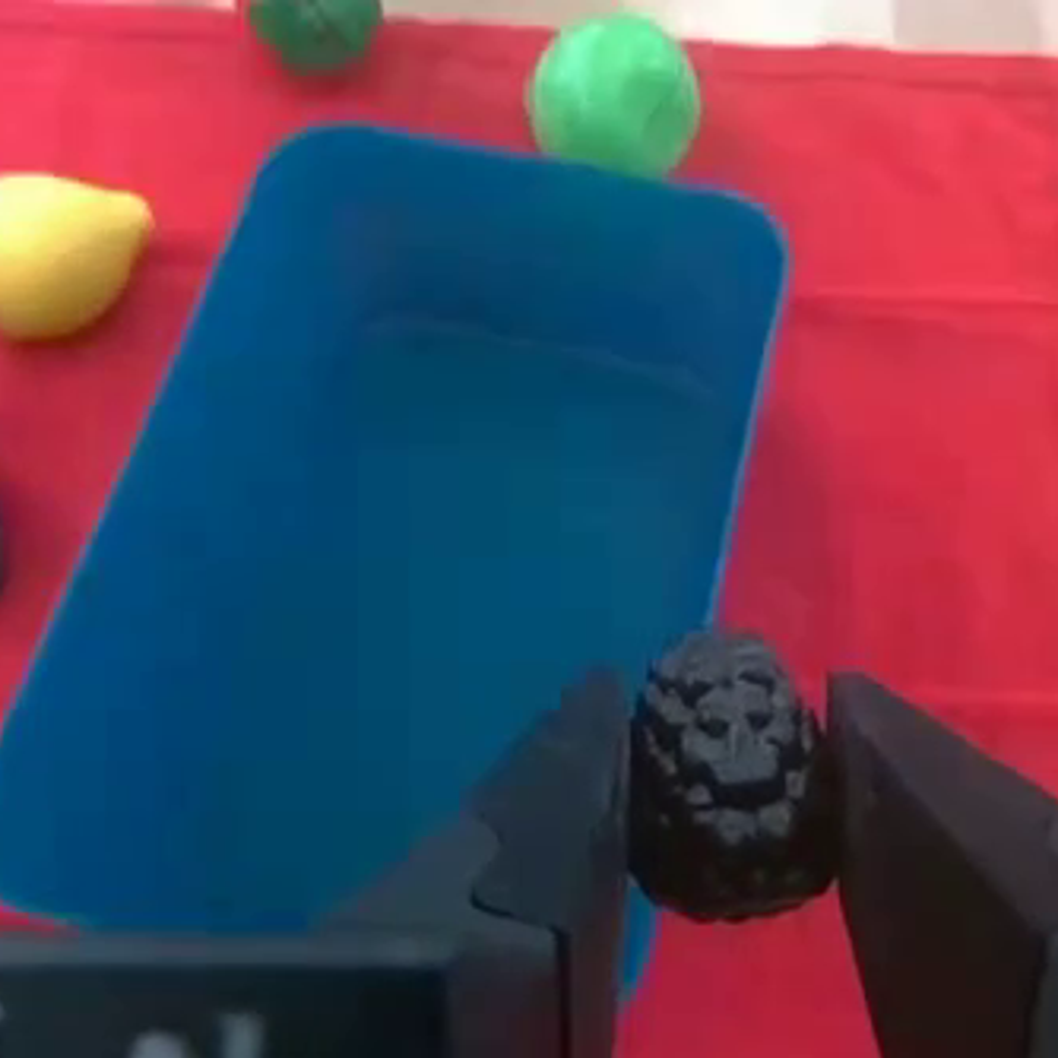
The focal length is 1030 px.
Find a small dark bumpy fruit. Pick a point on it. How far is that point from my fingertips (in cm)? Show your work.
Where the fingertips would meet: pixel (706, 744), depth: about 10.9 cm
Small dark bumpy fruit: pixel (726, 790), depth: about 9.4 cm
Ahead = object depth - fingertip depth = 9.4 - 10.9 = -1.5 cm
Right of the fingertips: about 0.0 cm
Down from the fingertips: about 0.2 cm
Total distance = sqrt(ahead^2 + right^2 + down^2) = sqrt((-1.5)^2 + 0.0^2 + 0.2^2) = 1.5 cm
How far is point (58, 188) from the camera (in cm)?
27.8
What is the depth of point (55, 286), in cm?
27.8
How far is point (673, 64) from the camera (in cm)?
29.1
